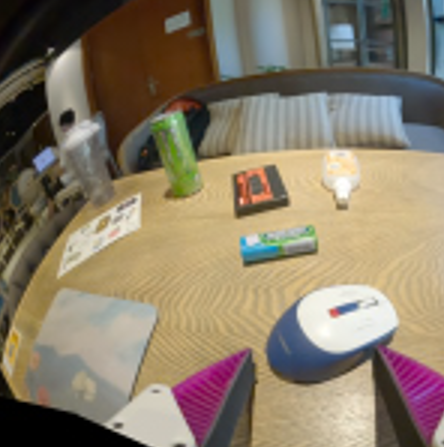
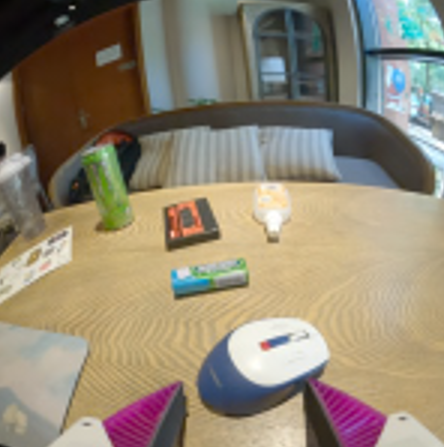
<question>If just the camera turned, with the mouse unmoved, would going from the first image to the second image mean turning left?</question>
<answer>no</answer>
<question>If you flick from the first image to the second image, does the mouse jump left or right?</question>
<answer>left</answer>
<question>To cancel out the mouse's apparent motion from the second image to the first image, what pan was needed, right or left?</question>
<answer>right</answer>
